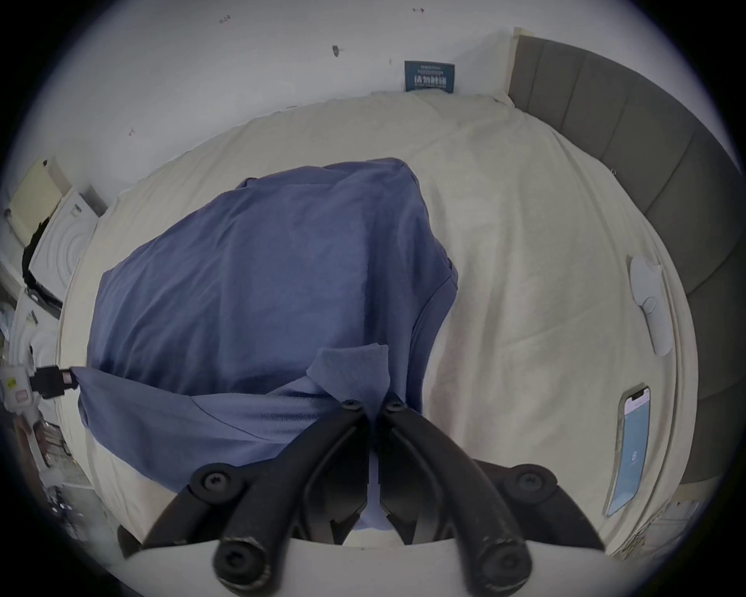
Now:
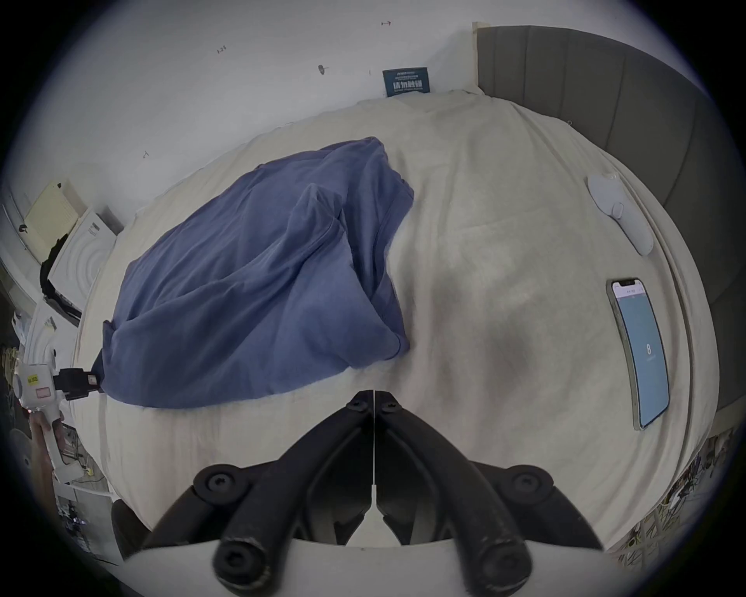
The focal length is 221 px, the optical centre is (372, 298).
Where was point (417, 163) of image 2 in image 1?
[459, 218]
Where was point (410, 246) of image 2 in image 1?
[449, 369]
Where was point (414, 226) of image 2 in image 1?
[456, 337]
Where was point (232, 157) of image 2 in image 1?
[221, 145]
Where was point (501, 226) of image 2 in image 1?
[547, 341]
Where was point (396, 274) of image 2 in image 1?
[430, 409]
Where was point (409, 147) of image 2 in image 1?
[447, 184]
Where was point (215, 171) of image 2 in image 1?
[200, 162]
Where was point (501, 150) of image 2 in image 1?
[551, 210]
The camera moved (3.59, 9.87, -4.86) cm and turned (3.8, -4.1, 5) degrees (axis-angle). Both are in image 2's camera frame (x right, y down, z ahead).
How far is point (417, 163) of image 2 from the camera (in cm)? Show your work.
In image 1: (459, 218)
Lens distortion: too large to triangulate
Depth ≈ 24.5 cm
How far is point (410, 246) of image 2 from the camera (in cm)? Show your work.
In image 1: (449, 369)
Lens distortion: small
With the camera's turn undone = (449, 369) rotated by (-3.8, 4.1, -5) degrees = (476, 380)
Disparity in y = 380 - 246 = 134 px
Pixels from centre = 380 - 298 = 82 px
Depth = (focal length × move down - pixels from centre × move ahead) / disparity = (221 × 9.87 - 82 × (-4.86)) / 134 = (2181.27 - (-398.52)) / 134 = 2579.79 / 134 = 19.3 cm
